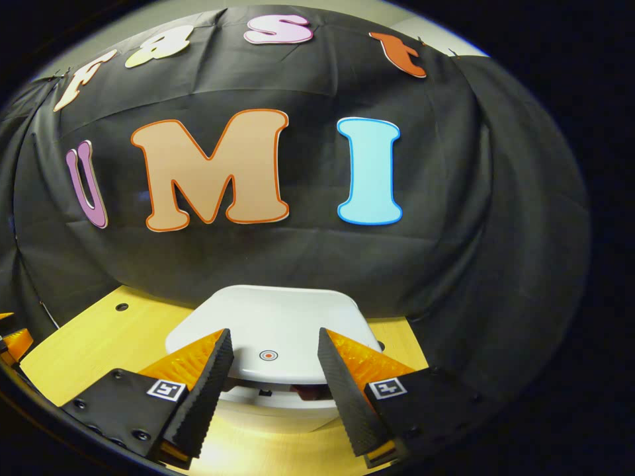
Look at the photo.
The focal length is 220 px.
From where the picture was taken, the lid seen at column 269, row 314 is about 22.5 centimeters away.
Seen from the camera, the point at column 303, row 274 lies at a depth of 52.1 centimeters.
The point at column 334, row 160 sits 44.8 centimeters from the camera.
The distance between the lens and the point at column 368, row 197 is 47.9 centimeters.
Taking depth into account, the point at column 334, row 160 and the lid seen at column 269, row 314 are 38.5 centimeters apart.
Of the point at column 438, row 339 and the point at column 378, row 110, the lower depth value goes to the point at column 378, row 110.
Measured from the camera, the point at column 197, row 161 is 37.5 centimeters away.
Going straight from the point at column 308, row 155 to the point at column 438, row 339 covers 86.7 centimeters.
